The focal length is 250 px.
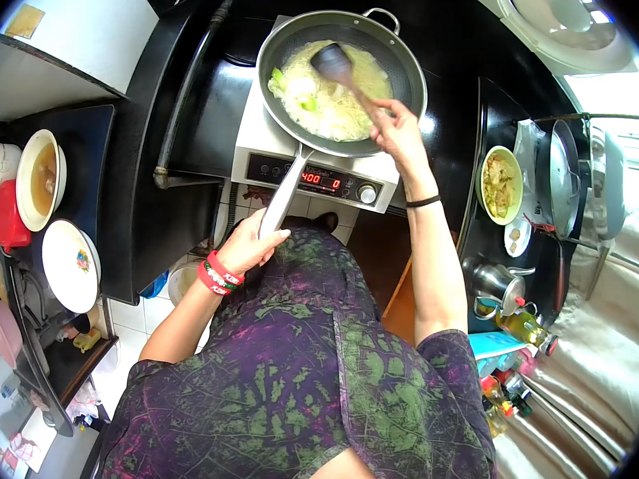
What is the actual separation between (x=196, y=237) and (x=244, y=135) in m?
0.843

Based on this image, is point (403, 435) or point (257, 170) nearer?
point (403, 435)

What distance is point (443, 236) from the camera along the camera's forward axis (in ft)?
1.006

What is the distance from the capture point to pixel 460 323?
29.4cm

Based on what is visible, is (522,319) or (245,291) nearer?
(245,291)

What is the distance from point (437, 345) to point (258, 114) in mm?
498

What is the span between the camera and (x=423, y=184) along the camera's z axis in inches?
11.66

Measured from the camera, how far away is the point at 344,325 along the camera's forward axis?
0.233 meters

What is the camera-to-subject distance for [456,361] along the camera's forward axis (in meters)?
0.240

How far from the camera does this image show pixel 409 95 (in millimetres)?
441

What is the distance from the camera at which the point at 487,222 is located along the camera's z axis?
2.208ft

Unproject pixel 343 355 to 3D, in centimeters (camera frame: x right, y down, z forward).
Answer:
(2.2, 10.0, 19.5)

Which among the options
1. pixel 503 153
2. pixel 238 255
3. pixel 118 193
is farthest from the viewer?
pixel 503 153

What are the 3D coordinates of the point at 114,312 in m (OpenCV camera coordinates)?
(-1.392, 0.491, 1.188)

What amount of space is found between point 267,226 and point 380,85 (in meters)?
0.397

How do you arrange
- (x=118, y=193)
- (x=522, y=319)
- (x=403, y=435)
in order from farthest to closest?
(x=522, y=319)
(x=118, y=193)
(x=403, y=435)

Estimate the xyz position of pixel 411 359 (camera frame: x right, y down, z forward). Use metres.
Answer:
(0.098, 0.124, 0.223)

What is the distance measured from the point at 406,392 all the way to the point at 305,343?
104 mm

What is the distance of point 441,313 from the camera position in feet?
0.990

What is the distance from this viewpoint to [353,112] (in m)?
0.459

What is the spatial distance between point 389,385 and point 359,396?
0.031 m

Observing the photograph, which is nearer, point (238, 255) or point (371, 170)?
point (238, 255)

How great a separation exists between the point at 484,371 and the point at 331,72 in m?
0.837
